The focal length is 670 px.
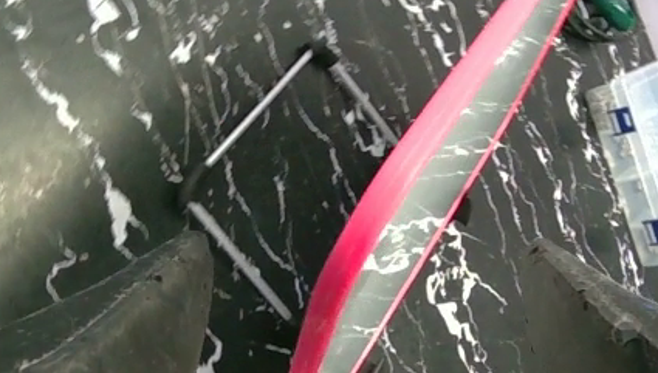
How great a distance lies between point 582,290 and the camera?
0.333 feet

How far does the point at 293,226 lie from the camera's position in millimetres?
408

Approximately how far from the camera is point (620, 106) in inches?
25.35

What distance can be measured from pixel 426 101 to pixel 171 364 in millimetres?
416

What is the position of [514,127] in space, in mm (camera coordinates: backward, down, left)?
(-578, -52, -164)

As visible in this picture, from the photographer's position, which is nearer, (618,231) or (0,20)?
(0,20)

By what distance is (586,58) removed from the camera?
2.264ft

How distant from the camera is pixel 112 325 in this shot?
0.091 m

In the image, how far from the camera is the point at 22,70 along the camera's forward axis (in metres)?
0.323

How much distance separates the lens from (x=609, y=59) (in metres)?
0.723

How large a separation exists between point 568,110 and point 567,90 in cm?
2.1

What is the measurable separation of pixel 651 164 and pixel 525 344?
0.258 metres

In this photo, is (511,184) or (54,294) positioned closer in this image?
(54,294)

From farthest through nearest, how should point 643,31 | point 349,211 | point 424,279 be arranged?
point 643,31, point 424,279, point 349,211

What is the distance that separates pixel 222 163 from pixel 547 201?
1.084 feet

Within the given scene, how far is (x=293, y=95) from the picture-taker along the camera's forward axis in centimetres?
42.7

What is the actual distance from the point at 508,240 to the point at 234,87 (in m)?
0.268

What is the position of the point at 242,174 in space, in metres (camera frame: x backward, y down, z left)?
(-0.390, -0.007, 0.049)

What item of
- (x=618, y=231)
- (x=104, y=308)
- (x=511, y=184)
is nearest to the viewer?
(x=104, y=308)

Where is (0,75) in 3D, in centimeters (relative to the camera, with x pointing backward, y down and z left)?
(-31.6, -5.2, 15.1)

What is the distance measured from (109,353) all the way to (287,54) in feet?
1.170

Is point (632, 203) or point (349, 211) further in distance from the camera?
point (632, 203)

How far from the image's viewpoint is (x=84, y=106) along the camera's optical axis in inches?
13.33
